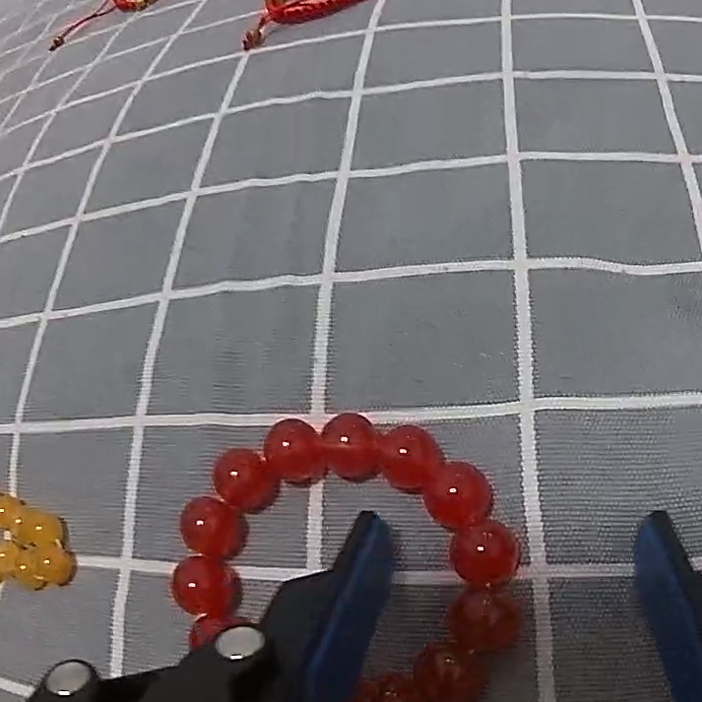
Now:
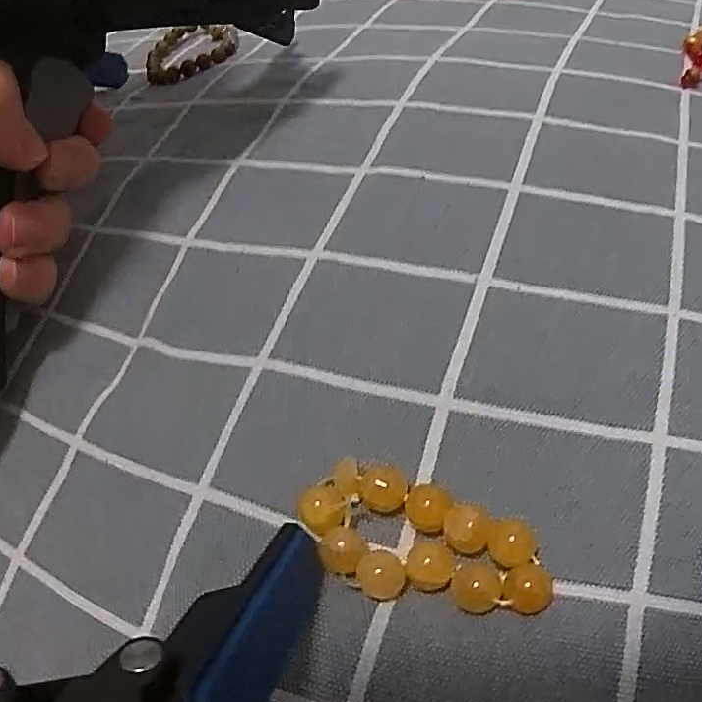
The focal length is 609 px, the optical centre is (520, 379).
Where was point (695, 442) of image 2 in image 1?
[166, 418]
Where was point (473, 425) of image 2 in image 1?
[29, 444]
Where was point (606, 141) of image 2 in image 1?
[155, 142]
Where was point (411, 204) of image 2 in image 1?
[13, 264]
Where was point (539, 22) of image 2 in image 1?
[155, 29]
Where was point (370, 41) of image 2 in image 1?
[24, 107]
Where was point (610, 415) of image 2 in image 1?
[108, 411]
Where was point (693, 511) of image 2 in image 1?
[161, 483]
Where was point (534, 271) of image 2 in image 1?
[75, 296]
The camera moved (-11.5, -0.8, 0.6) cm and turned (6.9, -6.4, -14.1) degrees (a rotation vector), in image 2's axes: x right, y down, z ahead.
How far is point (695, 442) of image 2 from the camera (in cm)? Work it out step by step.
Match in image 1: (166, 418)
Lens distortion: too large to triangulate
Estimated depth ≈ 13.5 cm
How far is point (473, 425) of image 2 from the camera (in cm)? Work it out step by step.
Match in image 1: (29, 444)
Lens distortion: too large to triangulate
Estimated depth ≈ 13.6 cm
